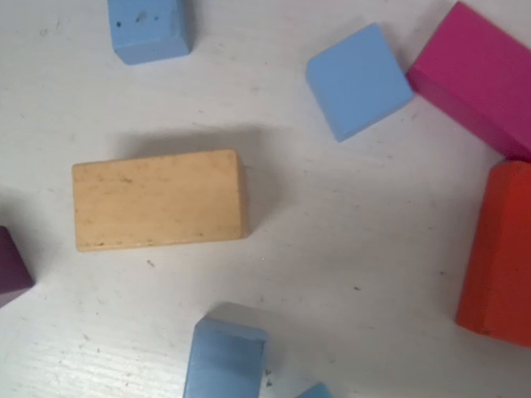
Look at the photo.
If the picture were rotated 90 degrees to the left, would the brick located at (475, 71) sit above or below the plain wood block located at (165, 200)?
above
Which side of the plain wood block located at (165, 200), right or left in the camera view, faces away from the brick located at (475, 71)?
left
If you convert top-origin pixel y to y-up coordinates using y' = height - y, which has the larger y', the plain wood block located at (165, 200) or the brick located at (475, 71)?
the brick
